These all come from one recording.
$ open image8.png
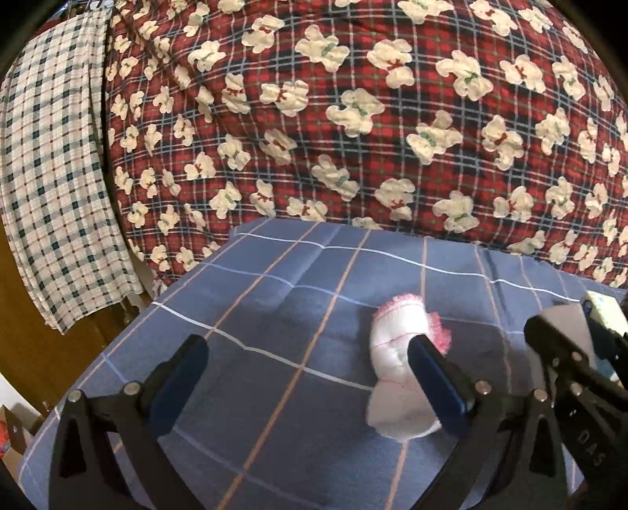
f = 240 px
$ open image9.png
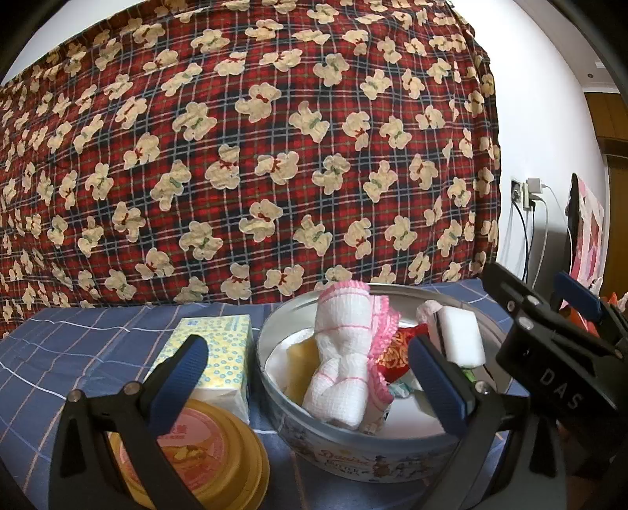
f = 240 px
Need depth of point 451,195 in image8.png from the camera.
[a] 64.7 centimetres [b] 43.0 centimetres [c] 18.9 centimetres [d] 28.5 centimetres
[d] 28.5 centimetres

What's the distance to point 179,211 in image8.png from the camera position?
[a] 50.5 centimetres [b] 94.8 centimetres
[a] 50.5 centimetres

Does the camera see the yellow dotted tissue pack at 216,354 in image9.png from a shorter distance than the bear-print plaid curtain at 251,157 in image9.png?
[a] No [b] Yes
[b] Yes

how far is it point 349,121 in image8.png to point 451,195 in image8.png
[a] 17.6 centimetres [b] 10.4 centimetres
[a] 17.6 centimetres

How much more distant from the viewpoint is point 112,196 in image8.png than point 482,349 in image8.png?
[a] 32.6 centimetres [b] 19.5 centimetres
[a] 32.6 centimetres

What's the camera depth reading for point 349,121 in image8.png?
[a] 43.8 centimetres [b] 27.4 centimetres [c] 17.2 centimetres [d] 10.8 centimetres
[b] 27.4 centimetres

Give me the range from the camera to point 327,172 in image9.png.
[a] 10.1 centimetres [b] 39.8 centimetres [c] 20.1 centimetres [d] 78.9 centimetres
[b] 39.8 centimetres

